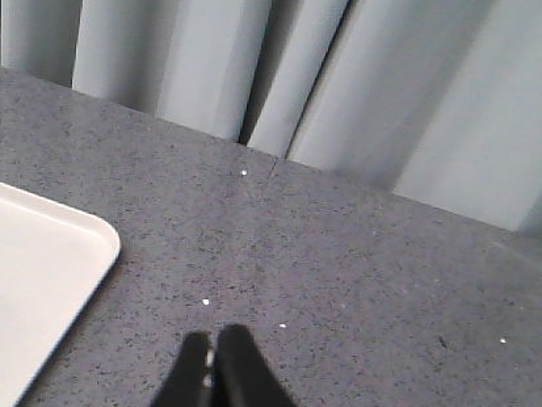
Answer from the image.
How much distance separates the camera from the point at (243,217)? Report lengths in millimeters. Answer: 562 mm
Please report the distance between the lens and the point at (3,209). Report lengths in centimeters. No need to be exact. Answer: 48 cm
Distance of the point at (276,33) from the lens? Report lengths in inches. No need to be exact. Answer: 25 in
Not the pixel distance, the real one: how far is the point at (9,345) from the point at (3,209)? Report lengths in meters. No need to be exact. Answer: 0.13 m
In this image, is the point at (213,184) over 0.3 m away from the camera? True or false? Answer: True
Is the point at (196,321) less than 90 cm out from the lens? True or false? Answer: True
